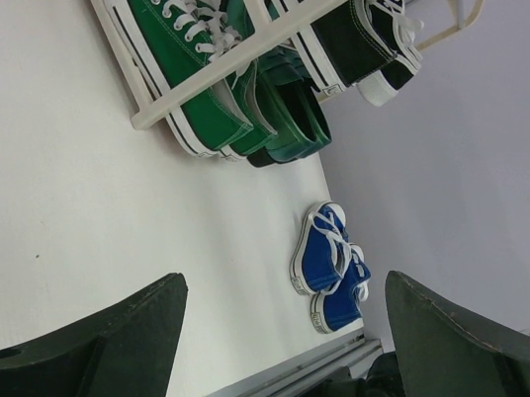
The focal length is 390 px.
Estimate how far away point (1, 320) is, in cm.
27.1
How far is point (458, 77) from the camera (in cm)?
80.5
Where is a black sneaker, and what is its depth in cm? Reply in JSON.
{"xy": [341, 48], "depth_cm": 37.5}
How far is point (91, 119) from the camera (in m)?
0.386
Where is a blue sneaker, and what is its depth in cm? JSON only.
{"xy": [337, 310], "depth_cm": 63.1}
